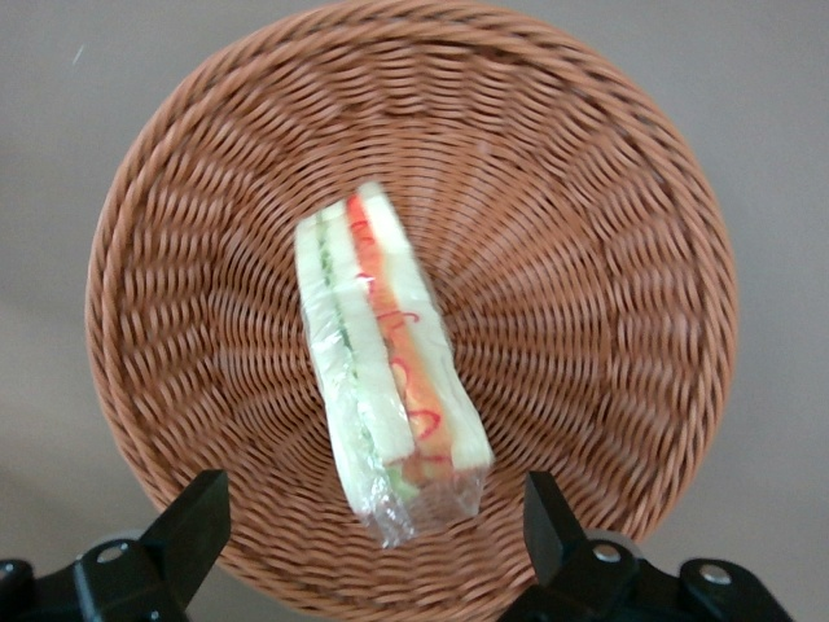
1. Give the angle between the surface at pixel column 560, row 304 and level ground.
about 2°
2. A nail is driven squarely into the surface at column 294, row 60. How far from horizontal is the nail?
about 22°
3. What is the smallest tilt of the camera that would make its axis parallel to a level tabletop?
about 79°
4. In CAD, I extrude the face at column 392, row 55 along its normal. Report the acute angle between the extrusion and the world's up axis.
about 55°
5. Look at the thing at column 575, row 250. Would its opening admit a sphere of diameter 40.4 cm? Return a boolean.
false
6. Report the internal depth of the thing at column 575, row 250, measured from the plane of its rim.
about 4.7 cm
